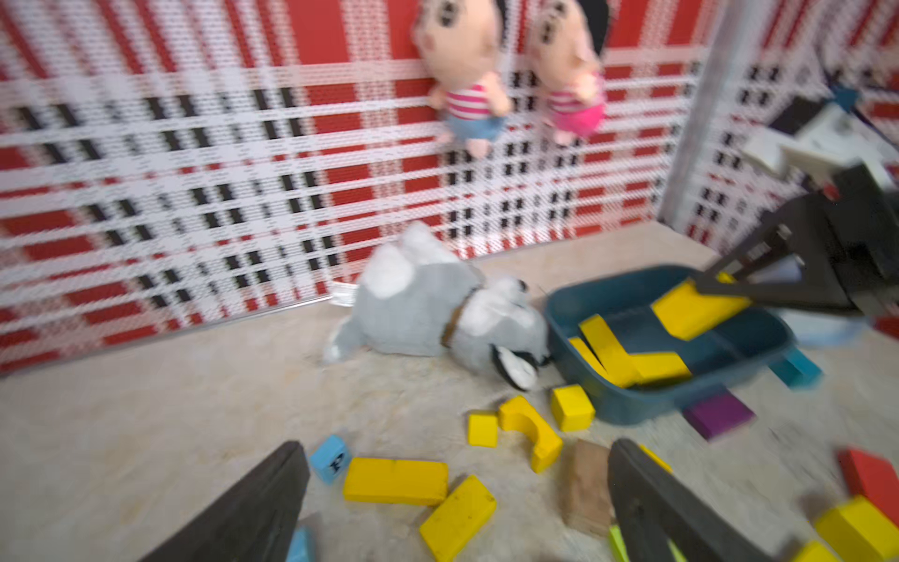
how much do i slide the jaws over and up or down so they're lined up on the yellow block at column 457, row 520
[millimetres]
2 millimeters right / 192 millimeters down
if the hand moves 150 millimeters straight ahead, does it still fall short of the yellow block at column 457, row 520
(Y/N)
N
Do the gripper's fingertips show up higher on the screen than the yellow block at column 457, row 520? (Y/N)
Y
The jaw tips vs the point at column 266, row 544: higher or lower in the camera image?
higher
